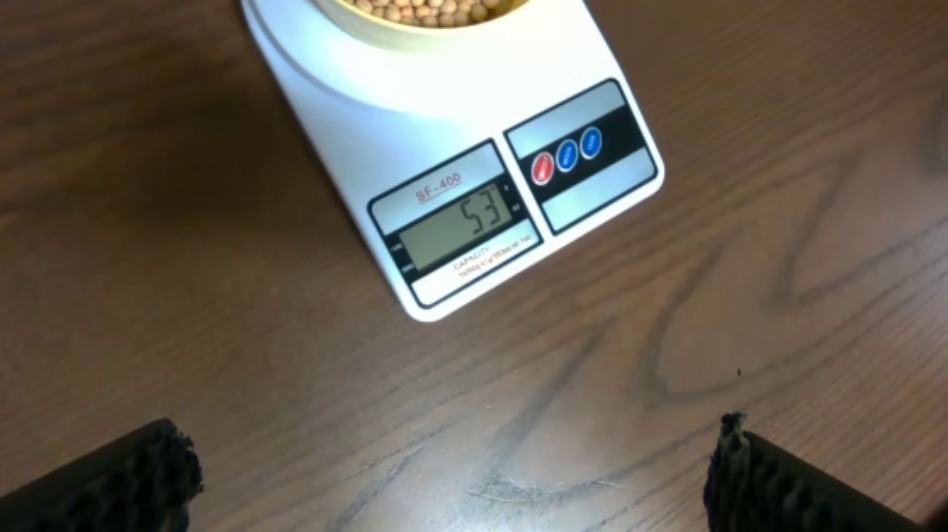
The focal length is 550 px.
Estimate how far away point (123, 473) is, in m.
0.08
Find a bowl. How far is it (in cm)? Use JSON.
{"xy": [386, 34], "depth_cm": 20.0}
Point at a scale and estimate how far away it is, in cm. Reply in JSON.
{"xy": [488, 150], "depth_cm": 25.5}
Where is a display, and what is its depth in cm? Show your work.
Location: (476, 215)
Opposite edges: (408, 252), (504, 199)
Apparent size = sqrt((504 - 408)^2 + (252 - 199)^2) = 110 px
Real size: about 5.1 cm
Depth = focal length * real size / apparent size = 550 * 5.1 / 110 = 25.5 cm
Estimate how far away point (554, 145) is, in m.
0.26
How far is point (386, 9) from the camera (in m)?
0.22
